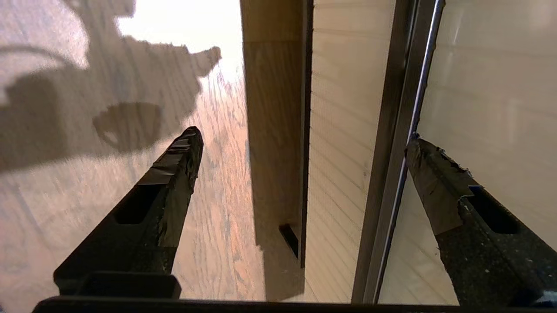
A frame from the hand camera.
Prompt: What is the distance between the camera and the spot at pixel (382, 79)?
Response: 7.6 inches

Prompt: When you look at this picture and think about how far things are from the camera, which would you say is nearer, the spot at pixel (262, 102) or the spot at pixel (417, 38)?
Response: The spot at pixel (417, 38)

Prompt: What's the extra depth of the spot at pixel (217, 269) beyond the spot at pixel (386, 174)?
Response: 13.8 inches

